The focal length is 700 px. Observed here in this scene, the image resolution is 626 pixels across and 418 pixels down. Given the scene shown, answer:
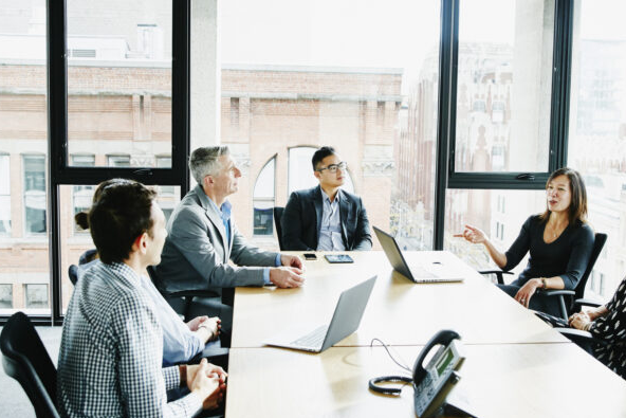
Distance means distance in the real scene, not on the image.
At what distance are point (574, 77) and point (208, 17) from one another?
3.00 meters

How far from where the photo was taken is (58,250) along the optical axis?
18.1 ft

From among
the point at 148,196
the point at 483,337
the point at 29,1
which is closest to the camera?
the point at 148,196

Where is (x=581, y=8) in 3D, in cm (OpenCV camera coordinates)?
(220, -164, 560)

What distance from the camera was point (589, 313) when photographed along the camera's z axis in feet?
11.2

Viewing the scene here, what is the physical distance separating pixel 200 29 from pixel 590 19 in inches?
125

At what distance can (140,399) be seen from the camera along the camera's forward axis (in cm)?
192

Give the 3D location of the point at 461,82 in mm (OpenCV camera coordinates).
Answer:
(1204, -1027, 5594)

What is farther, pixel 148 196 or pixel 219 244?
pixel 219 244

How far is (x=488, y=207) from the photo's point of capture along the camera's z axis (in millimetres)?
5766

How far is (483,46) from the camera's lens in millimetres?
5573

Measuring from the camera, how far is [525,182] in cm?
571

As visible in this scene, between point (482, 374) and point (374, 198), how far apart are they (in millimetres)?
3491

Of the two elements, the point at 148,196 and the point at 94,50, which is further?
the point at 94,50

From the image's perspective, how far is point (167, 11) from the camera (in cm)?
539

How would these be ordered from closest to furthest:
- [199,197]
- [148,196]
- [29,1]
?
[148,196]
[199,197]
[29,1]

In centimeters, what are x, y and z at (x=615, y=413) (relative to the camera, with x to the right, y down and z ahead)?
(87, 59, 199)

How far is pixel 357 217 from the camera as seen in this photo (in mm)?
4731

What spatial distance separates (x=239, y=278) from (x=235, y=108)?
7.98 ft

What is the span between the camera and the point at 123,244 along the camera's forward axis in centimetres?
213

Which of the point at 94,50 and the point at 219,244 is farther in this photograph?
the point at 94,50

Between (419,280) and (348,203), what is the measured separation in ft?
3.98

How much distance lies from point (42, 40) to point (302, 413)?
435cm
